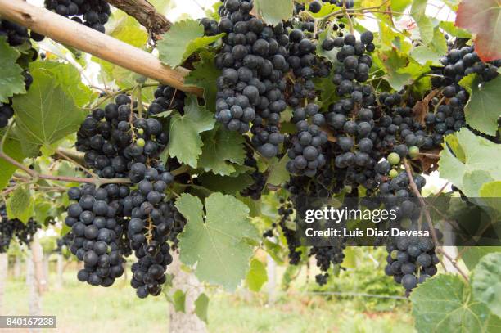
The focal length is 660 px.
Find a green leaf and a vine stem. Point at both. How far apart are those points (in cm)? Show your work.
Green leaf: pixel (216, 238), depth: about 80.1 cm
Vine stem: pixel (430, 219), depth: about 77.6 cm
Difference in the image plane: about 25.3 cm
Depth difference = 80.1 - 77.6 = 2.5 cm
Total distance = sqrt(difference in the image plane^2 + depth difference^2) = sqrt(25.3^2 + 2.5^2) = 25.4 cm
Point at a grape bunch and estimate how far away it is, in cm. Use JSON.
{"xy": [125, 199], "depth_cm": 80.0}
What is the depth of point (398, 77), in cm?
85.3
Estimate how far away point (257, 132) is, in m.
0.806
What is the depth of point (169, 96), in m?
0.851
